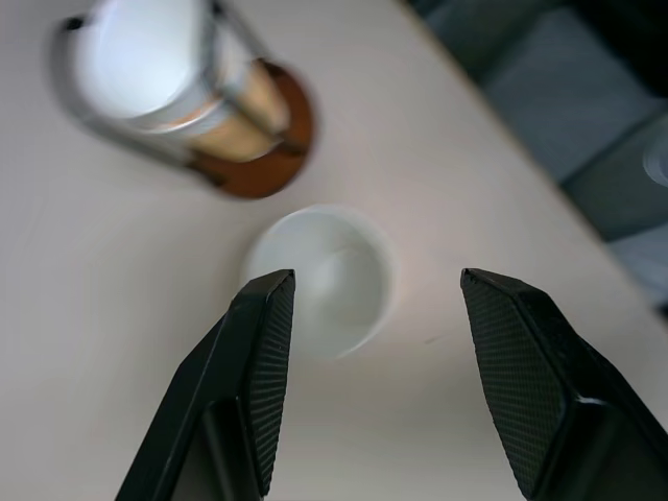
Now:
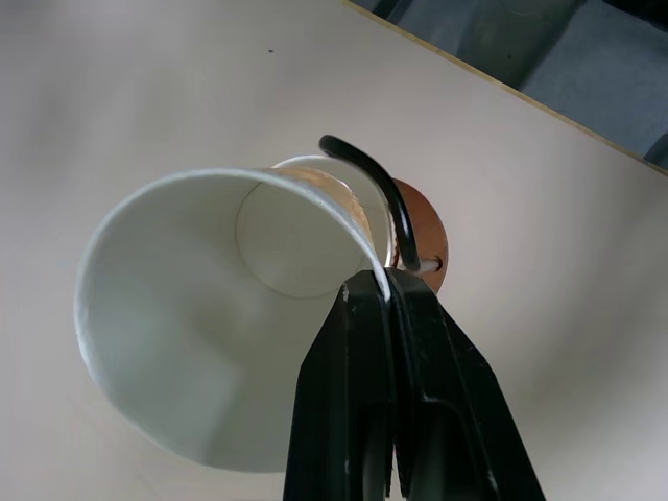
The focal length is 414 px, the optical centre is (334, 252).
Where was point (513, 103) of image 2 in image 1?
[421, 41]
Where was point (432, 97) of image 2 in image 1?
[357, 14]
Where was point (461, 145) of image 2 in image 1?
[365, 64]
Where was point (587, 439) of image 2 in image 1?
[370, 347]
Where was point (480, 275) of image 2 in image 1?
[338, 181]
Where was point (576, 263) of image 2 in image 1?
[419, 195]
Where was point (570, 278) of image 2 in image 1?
[409, 206]
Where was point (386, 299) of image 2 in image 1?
on the gripper
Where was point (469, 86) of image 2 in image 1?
[391, 14]
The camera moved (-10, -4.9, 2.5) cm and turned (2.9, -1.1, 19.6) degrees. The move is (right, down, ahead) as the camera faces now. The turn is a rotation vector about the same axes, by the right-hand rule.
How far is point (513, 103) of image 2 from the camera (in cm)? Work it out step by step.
In image 1: (421, 41)
Lens distortion: small
Without the rotation = (421, 41) rotated by (-2.9, 1.1, -19.6) degrees = (356, 48)
Parallax in x = 356 - 513 = -157 px
Pixels from centre = 356 - 334 = 22 px
Depth = (focal length · move right - pixels from centre · move ahead) / parallax = (414 · (-10) - 22 · 2.5) / (-157) = (-4140 - 55) / (-157) = -4195 / (-157) = 26.7 cm
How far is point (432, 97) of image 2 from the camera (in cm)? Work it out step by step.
In image 1: (357, 14)
Lens distortion: small
Without the rotation = (357, 14) rotated by (-2.9, 1.1, -19.6) degrees = (289, 45)
Parallax in x = 289 - 432 = -143 px
Pixels from centre = 289 - 334 = -45 px
Depth = (focal length · move right - pixels from centre · move ahead) / parallax = (414 · (-10) - (-45) · 2.5) / (-143) = (-4140 - (-112.5)) / (-143) = -4027.5 / (-143) = 28.2 cm
